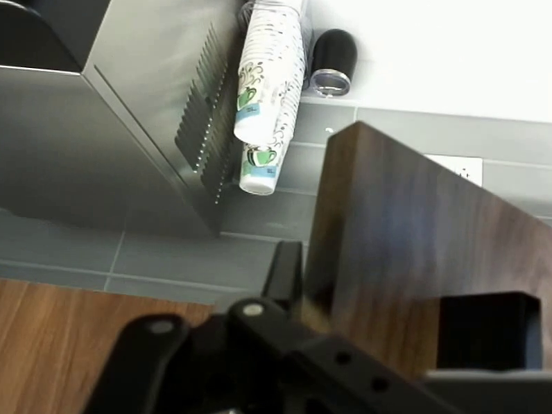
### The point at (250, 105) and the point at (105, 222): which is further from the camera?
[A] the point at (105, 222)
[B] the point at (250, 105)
A

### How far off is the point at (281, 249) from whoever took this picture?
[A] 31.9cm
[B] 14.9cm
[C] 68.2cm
B

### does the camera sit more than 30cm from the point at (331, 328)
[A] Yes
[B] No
B

